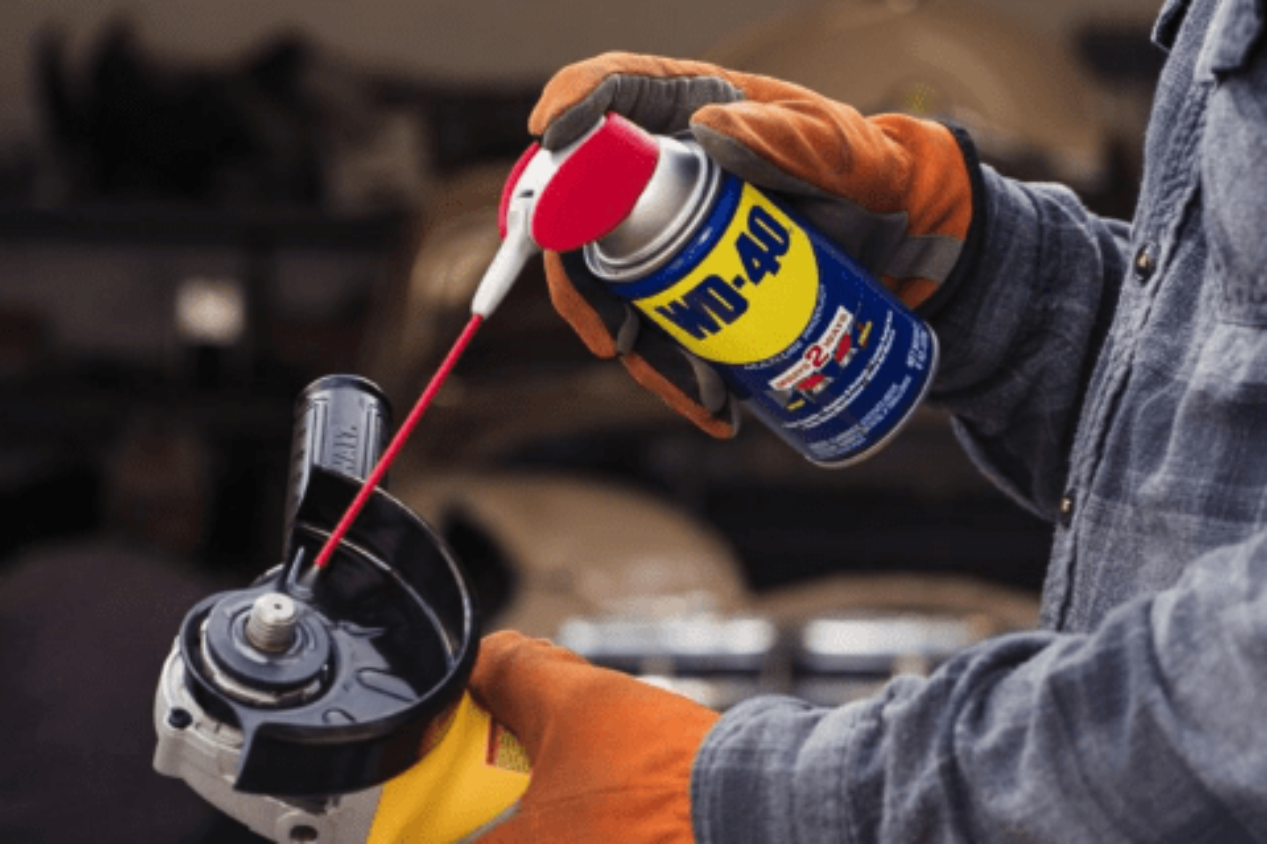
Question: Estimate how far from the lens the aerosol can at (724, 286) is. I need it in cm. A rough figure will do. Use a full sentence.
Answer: The aerosol can at (724, 286) lies at roughly 79 cm from the camera.

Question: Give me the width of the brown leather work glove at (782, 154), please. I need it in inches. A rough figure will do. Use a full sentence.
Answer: Side to side, the width of the brown leather work glove at (782, 154) is about 5 in.

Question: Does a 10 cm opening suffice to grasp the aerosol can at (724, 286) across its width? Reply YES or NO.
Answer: YES

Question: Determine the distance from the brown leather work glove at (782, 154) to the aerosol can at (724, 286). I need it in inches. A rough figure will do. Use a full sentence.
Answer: The brown leather work glove at (782, 154) and the aerosol can at (724, 286) are 2 in apart.

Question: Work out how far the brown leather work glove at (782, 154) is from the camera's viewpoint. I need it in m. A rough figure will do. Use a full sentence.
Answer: The estimated depth of the brown leather work glove at (782, 154) from the camera is 0.81 m.

